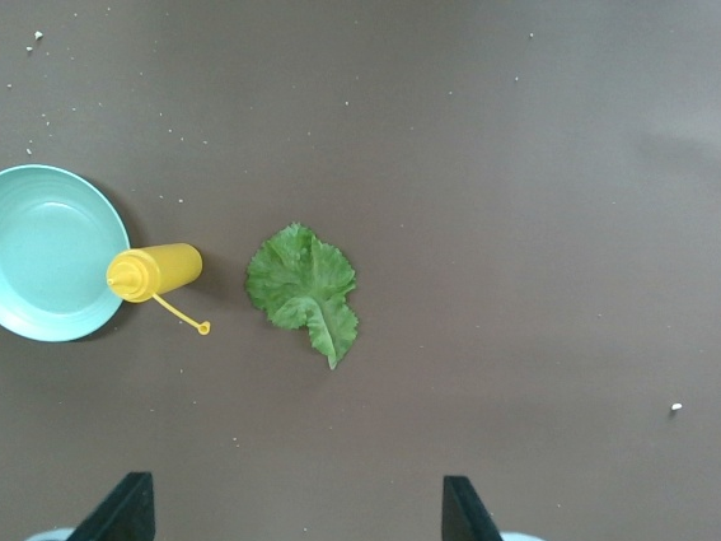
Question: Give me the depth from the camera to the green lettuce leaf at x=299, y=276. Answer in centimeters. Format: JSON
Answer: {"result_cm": 56.6}

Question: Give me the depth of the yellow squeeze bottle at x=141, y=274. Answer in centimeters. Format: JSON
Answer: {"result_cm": 42.8}

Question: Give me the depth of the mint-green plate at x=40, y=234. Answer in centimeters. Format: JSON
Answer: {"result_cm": 56.4}

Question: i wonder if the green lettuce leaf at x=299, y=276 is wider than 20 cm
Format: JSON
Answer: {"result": false}

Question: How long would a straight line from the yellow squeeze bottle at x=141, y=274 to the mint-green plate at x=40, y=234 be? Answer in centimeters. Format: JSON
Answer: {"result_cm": 22.7}

